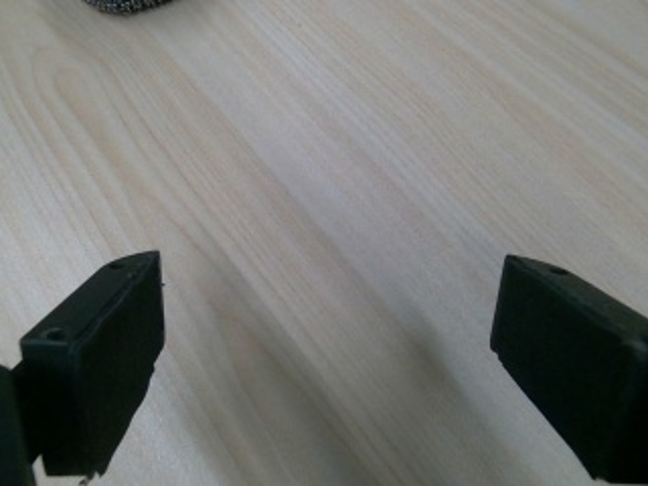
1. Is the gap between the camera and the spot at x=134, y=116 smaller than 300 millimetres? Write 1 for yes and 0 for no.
1
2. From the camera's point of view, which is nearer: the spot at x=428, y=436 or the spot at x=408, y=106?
It looks like the spot at x=428, y=436 is nearer.
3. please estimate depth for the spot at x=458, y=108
The spot at x=458, y=108 sits about 150 millimetres away.
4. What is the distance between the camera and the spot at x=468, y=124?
Looks like 148 millimetres.
